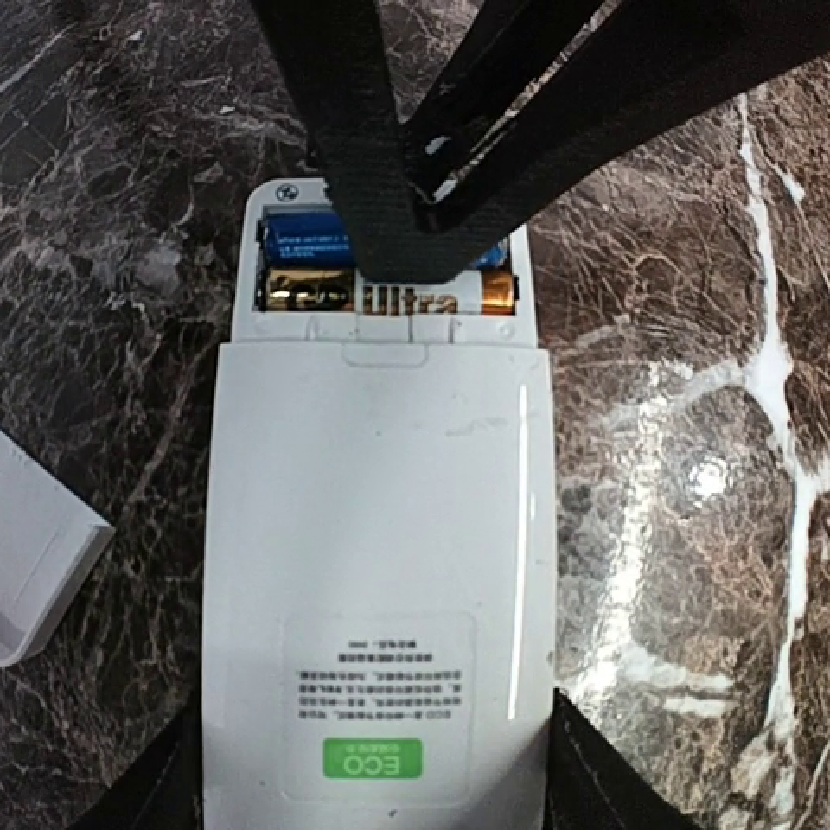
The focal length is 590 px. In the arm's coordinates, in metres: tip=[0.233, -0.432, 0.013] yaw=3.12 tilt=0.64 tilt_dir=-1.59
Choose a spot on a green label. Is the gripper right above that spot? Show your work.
Green label: pixel (363, 759)
Where the gripper would land: (372, 731)
Error right in the image ~ -0.002 m
Error up in the image ~ 0.000 m
Image right, in the arm's axes = (cos(yaw), sin(yaw)) = (cos(3.12), sin(3.12)) = (-1.000, 0.022)
Image up, in the arm's axes = (-sin(yaw), cos(yaw)) = (-0.022, -1.000)
Move = error right * image right + error up * image up = -0.002 * (-1.000, 0.022) + 0.000 * (-0.022, -1.000) = (0.002, 0.000) m
Goal = tip + move = (0.233, -0.432) + (0.002, 0.000) = (0.235, -0.432) m
Length of the move = sqrt(0.002**2 + 0.000**2) = 0.002 m
Lined up (within 0.02 m)? 0.002 < 0.02, so yes
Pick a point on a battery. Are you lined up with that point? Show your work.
Battery: pixel (291, 289)
Where the gripper would land: (372, 731)
Error right in the image ~ -0.014 m
Error up in the image ~ 0.076 m
Image right, in the arm's axes = (cos(yaw), sin(yaw)) = (cos(3.12), sin(3.12)) = (-1.000, 0.022)
Image up, in the arm's axes = (-sin(yaw), cos(yaw)) = (-0.022, -1.000)
Move = error right * image right + error up * image up = -0.014 * (-1.000, 0.022) + 0.076 * (-0.022, -1.000) = (0.012, -0.076) m
Goal = tip + move = (0.233, -0.432) + (0.012, -0.076) = (0.245, -0.508) m
Length of the move = sqrt(0.012**2 + (-0.076)**2) = 0.077 m
Lined up (within 0.02 m)? 0.077 >= 0.02, so no
